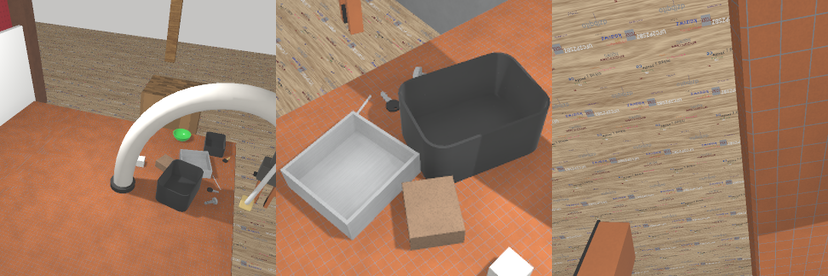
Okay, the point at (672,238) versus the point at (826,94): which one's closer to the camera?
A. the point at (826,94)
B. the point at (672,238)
A. the point at (826,94)
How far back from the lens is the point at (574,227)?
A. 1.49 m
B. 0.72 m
A. 1.49 m
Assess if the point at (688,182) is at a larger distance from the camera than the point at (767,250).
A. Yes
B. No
A. Yes
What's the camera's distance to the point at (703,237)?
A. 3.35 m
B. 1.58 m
B. 1.58 m
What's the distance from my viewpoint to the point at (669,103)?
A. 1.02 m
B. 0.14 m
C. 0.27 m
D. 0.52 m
A. 1.02 m
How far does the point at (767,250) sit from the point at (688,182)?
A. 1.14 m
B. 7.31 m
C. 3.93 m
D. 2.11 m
A. 1.14 m
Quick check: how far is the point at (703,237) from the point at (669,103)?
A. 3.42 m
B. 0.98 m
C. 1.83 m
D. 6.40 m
B. 0.98 m
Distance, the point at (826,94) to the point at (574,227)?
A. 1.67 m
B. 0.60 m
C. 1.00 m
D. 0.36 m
A. 1.67 m
